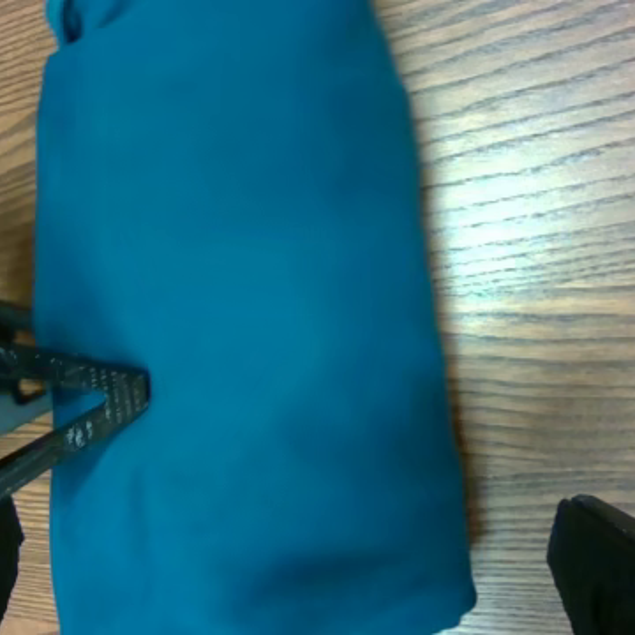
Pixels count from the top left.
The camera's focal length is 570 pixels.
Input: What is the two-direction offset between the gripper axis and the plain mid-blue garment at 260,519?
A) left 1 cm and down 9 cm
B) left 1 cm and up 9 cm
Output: A) left 1 cm and down 9 cm
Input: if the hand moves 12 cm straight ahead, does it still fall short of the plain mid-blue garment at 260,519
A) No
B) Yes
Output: A) No
